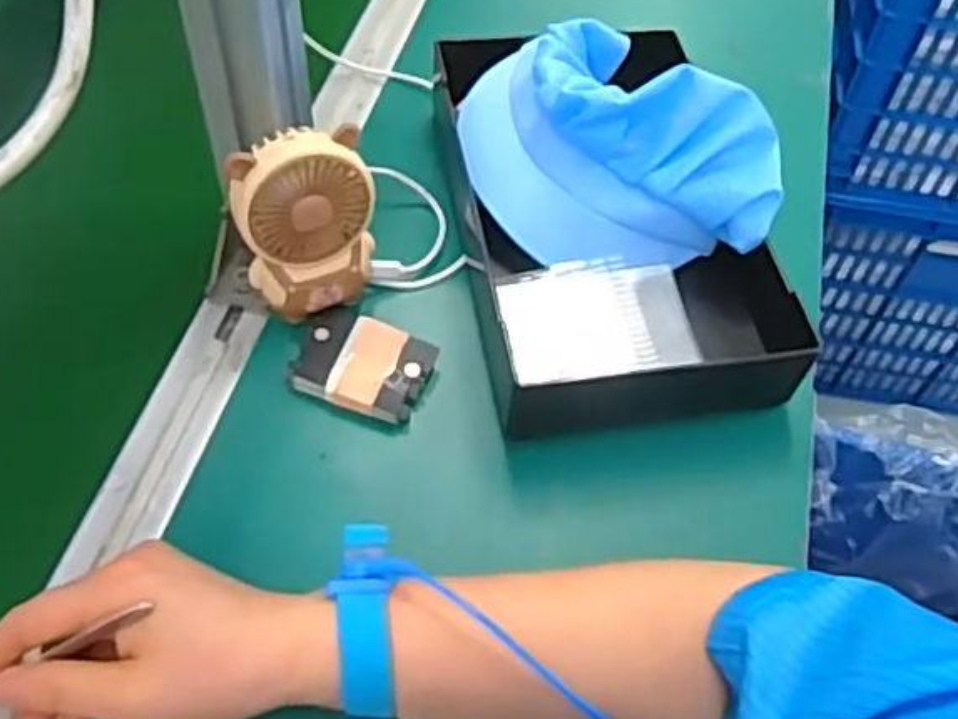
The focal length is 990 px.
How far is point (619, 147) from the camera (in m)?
0.538
